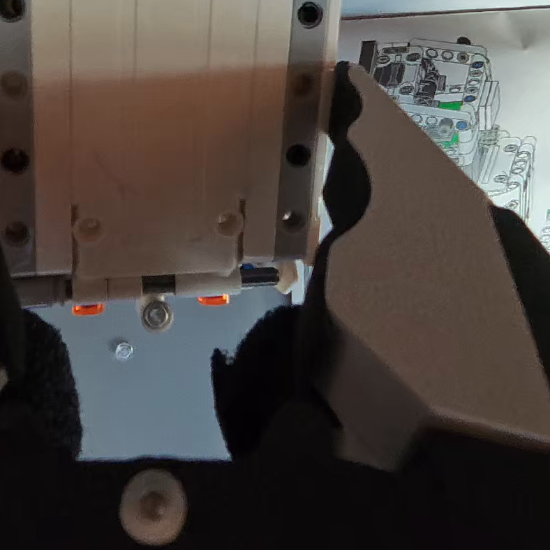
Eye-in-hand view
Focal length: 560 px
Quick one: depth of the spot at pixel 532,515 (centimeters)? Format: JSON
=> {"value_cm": 6.6}
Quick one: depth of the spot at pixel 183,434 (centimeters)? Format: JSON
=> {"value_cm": 29.0}
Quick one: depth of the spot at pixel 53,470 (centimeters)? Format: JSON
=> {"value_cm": 5.6}
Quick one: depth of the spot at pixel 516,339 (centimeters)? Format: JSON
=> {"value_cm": 8.0}
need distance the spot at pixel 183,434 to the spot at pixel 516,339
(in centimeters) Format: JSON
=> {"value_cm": 23.2}
